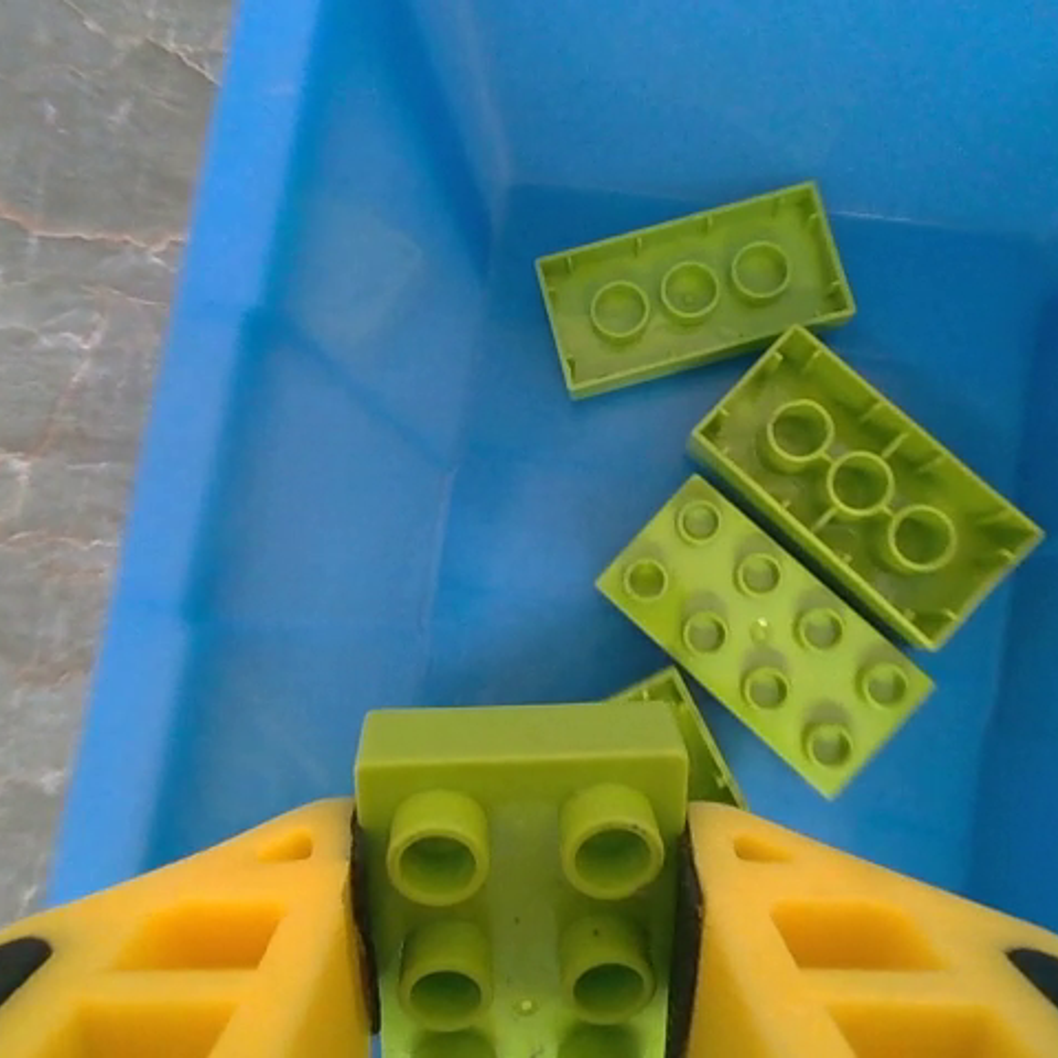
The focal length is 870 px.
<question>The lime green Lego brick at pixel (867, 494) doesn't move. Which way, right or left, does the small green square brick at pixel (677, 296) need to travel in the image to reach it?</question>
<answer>right</answer>
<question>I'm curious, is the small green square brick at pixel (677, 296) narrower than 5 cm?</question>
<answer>yes</answer>
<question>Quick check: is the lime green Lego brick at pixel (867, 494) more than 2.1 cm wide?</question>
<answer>yes</answer>
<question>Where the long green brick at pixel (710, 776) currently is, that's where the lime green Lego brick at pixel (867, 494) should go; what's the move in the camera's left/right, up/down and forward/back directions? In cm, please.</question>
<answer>left by 3.3 cm, down by 5.6 cm and back by 0.5 cm</answer>
